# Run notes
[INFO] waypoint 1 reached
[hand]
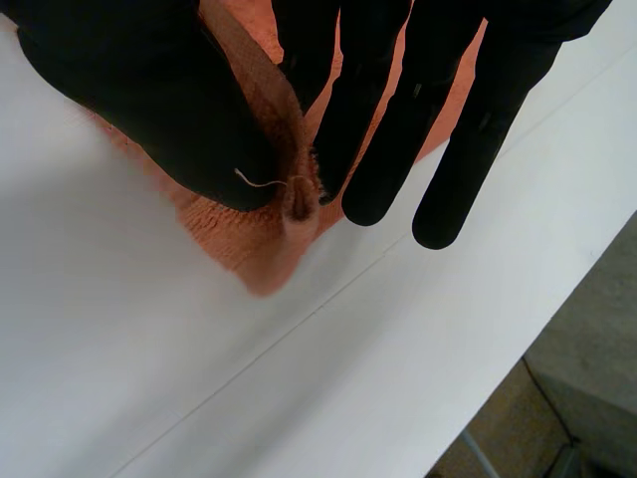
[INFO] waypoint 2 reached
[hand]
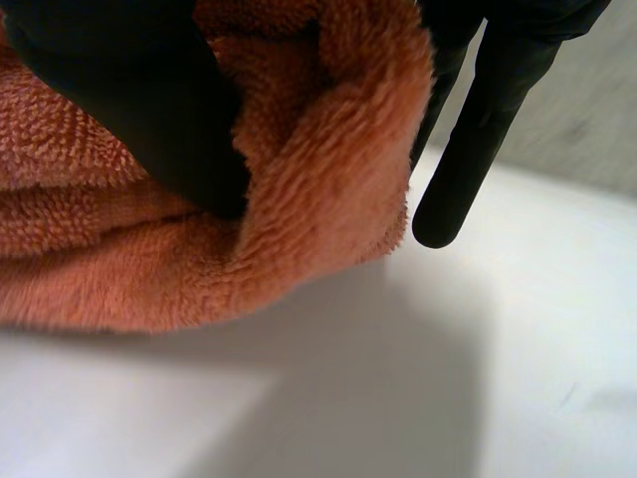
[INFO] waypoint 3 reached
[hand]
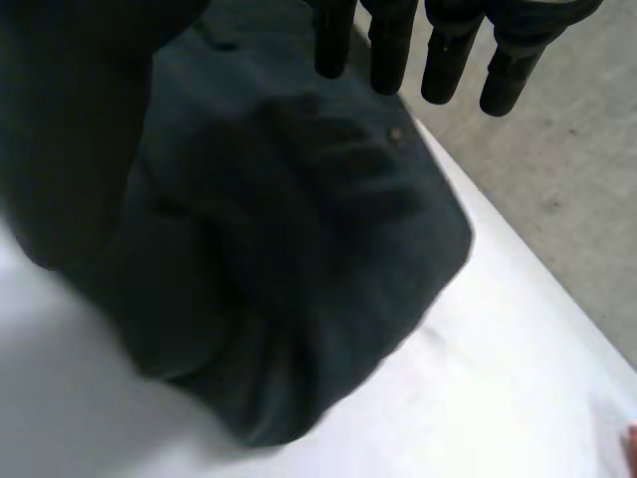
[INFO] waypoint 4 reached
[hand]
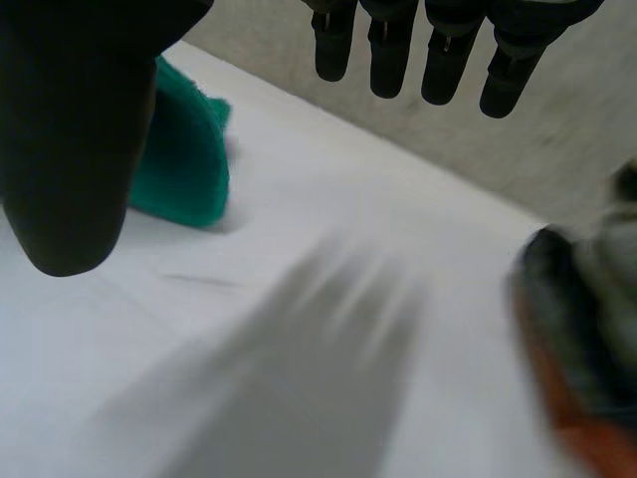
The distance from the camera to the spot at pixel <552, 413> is 23 centimetres.
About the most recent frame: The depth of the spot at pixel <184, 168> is 24 centimetres.
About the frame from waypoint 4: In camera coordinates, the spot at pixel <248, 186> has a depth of 34 centimetres.
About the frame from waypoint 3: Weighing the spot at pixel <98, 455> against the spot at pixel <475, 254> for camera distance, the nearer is the spot at pixel <98, 455>.
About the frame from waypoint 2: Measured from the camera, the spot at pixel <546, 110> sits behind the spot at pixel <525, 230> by 25 centimetres.
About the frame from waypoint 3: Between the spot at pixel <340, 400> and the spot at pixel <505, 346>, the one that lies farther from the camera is the spot at pixel <505, 346>.
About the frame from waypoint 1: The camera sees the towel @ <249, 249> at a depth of 20 centimetres.
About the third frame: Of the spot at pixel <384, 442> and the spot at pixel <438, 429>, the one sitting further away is the spot at pixel <438, 429>.
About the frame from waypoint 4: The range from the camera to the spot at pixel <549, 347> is 24 centimetres.
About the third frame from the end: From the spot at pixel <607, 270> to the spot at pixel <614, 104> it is 38 centimetres.
